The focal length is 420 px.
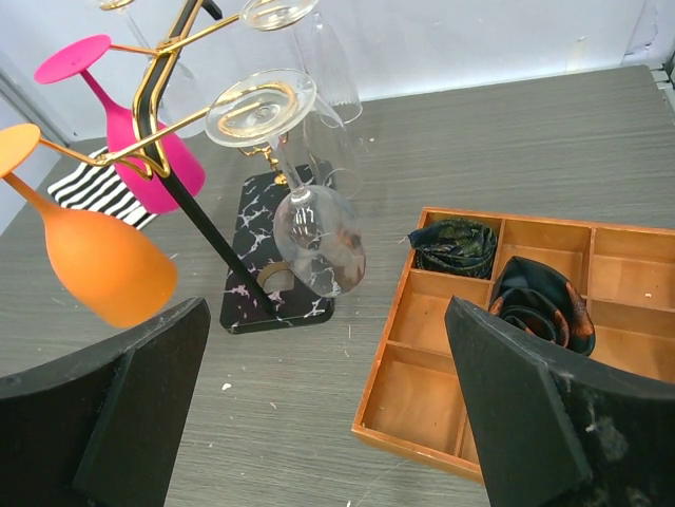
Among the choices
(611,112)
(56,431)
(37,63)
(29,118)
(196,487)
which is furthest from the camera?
(29,118)

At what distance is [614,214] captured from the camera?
0.464m

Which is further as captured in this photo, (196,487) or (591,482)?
(196,487)

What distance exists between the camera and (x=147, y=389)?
10.2 centimetres

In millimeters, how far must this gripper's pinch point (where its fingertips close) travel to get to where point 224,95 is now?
177

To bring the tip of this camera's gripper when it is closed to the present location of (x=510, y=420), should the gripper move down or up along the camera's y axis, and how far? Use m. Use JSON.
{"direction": "down", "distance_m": 0.021}

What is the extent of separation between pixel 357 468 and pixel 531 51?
2.091 feet

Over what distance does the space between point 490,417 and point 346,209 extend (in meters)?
0.220

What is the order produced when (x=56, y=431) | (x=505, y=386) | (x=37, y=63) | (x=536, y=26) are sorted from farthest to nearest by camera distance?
1. (x=37, y=63)
2. (x=536, y=26)
3. (x=505, y=386)
4. (x=56, y=431)

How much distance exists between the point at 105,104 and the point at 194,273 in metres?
0.255

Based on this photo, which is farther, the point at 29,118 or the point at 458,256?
the point at 29,118

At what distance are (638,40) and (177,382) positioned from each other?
76.6cm

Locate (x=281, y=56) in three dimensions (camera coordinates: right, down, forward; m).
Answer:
(-0.087, -0.347, 0.709)

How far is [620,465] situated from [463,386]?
0.236 feet

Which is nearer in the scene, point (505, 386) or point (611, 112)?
point (505, 386)

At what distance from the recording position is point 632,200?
1.539 feet

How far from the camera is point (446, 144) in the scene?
1.975 feet

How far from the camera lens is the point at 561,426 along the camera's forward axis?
76 mm

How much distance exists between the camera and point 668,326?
35.8 centimetres

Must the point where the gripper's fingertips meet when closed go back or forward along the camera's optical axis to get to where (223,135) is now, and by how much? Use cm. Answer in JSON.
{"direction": "forward", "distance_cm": 8.6}

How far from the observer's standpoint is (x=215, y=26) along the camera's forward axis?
0.351 meters

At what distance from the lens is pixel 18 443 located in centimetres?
6.1

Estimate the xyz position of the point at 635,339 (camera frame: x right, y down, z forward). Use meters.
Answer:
(0.278, 0.074, 0.376)

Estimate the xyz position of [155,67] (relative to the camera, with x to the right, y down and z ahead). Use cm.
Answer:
(-14.5, -15.7, 33.7)

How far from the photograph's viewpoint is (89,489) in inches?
3.09

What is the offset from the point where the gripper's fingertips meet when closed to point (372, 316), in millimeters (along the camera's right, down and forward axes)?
(49, 48, 322)

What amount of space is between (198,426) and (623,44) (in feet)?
2.541
